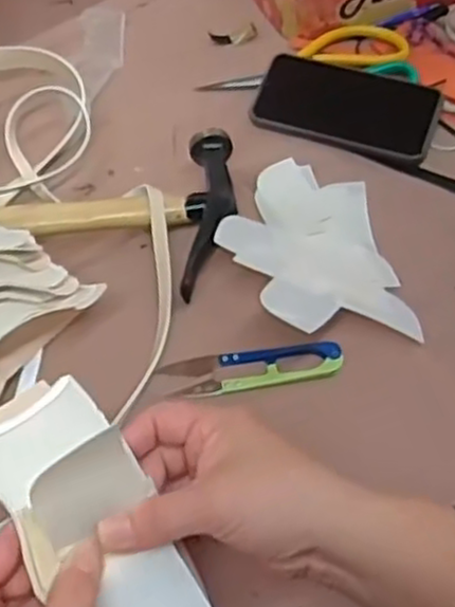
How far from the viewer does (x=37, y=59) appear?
26.19 inches

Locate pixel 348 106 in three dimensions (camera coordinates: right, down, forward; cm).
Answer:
(10.3, -16.9, 63.5)

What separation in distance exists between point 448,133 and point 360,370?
0.827 ft

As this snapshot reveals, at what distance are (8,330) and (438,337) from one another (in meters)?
0.283

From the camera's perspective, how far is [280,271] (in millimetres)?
504

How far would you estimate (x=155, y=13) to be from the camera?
0.729m

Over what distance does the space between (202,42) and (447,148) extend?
9.84 inches

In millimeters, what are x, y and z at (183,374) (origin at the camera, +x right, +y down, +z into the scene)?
(-28, 46, 501)

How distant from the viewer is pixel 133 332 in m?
0.521

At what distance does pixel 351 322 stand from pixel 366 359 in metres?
0.026

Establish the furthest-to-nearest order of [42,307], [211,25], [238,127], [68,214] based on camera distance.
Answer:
[211,25] → [238,127] → [68,214] → [42,307]

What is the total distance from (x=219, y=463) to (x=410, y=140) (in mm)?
364

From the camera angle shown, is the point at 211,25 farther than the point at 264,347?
Yes

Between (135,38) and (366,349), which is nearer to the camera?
(366,349)

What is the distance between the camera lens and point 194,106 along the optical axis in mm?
660

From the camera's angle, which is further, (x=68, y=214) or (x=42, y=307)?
(x=68, y=214)

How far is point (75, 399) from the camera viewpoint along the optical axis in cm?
37.4

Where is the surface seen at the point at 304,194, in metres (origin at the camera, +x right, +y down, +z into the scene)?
(0.060, -0.086, 0.589)

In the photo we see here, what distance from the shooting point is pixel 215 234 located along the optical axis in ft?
1.721

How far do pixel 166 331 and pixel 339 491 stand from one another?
19.7cm

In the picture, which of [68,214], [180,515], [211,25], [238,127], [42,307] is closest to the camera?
[180,515]

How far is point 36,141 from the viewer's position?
65.7 cm

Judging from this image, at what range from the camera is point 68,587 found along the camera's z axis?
0.339 meters
